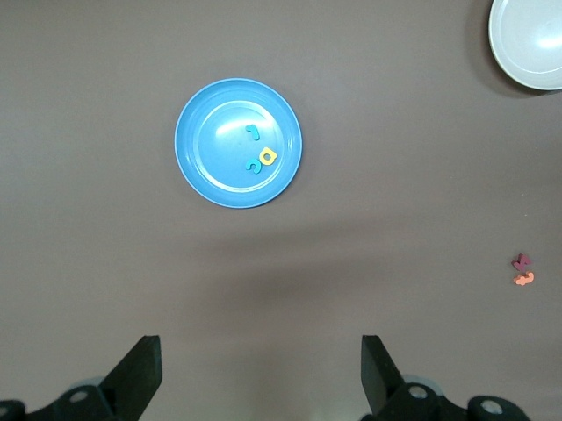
What's the camera's distance to the surface at (398, 83)? Answer in cm. Answer in a sentence.
=> From the lens, the surface at (398, 83) is about 52.8 centimetres away.
Based on this photo, what's the distance between the surface at (78, 372) and the surface at (422, 257)? Answer in cm. Answer in a sentence.
=> The actual distance between the surface at (78, 372) and the surface at (422, 257) is close to 65.8 centimetres.
If I drew a straight line from the surface at (401, 281) to the surface at (302, 204), how long would it be? Answer in cm. Answer in a sentence.
=> The distance separating the surface at (401, 281) and the surface at (302, 204) is roughly 21.9 centimetres.
More than 24 centimetres between the camera and the surface at (302, 204)?
=> Yes.
So how far away from us is the surface at (78, 372) in this picture? Answer in cm. Answer in a sentence.
=> Seen from the camera, the surface at (78, 372) lies at a depth of 62.6 centimetres.
Do you think the surface at (422, 257) or the surface at (139, 391) is closer to the camera? Answer in a sentence.
=> Of the surface at (422, 257) and the surface at (139, 391), nearest the camera position is the surface at (139, 391).
